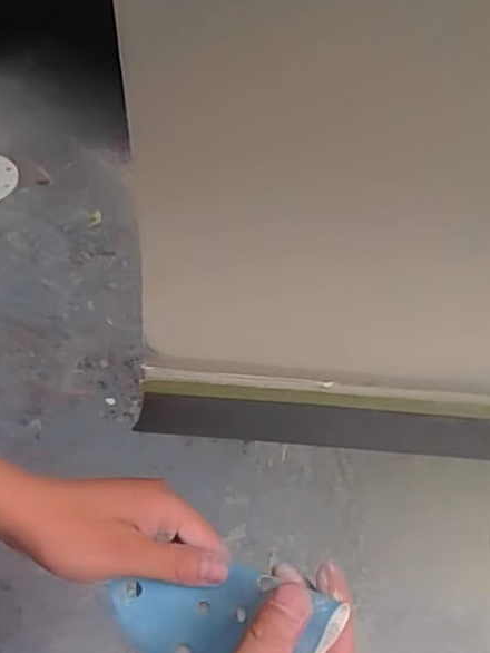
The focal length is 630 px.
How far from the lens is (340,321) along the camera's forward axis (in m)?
0.273

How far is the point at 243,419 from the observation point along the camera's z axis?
40.9 cm

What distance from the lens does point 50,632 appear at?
25.83 inches

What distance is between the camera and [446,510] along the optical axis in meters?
0.778

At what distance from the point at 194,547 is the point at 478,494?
0.529 meters

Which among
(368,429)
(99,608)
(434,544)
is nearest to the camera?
(368,429)

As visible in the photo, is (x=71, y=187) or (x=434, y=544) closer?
(x=434, y=544)

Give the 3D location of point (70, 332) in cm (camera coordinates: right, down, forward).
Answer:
(-25.9, 1.2, 90.1)

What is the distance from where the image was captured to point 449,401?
308 millimetres

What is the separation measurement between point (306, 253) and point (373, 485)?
0.592 metres

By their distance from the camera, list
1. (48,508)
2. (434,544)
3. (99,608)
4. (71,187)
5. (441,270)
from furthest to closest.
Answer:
(71,187), (434,544), (99,608), (48,508), (441,270)

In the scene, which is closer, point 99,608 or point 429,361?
point 429,361

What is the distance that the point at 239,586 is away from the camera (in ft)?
1.161

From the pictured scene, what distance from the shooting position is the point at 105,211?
1045mm

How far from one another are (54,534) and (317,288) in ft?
0.673

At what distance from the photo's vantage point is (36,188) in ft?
3.596

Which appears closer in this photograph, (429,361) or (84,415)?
(429,361)

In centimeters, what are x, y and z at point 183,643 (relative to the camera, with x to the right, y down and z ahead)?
(-3.7, 18.7, 35.6)

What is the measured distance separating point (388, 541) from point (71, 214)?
71.4 cm

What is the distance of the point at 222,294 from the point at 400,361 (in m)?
0.083

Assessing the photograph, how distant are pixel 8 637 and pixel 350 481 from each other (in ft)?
1.446

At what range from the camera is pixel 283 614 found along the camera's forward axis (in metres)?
0.310

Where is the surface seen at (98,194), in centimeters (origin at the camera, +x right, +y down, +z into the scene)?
(-25.0, -21.8, 105.0)
